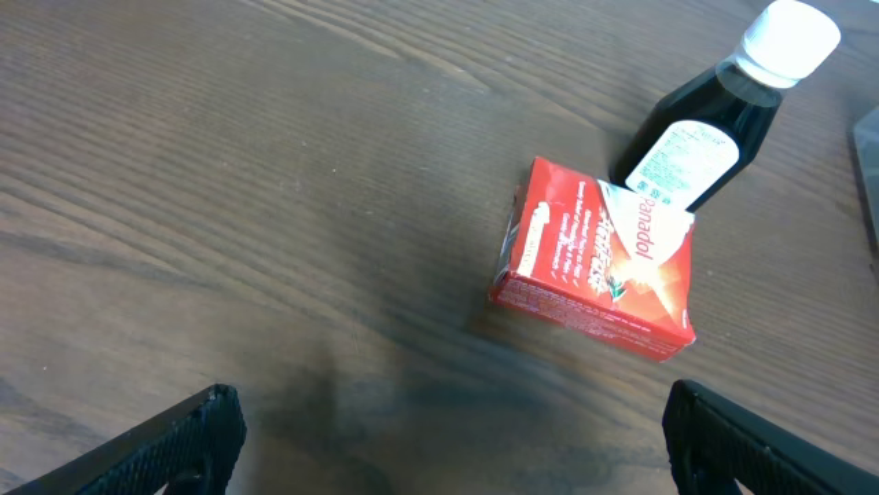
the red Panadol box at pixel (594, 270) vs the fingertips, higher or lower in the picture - higher
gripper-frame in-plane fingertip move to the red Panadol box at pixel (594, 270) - 6.7 cm right, 2.2 cm down
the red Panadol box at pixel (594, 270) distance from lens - 19.4 cm
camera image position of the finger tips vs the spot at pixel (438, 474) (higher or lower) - higher
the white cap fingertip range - 19.7 cm
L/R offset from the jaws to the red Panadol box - 6.7 cm right
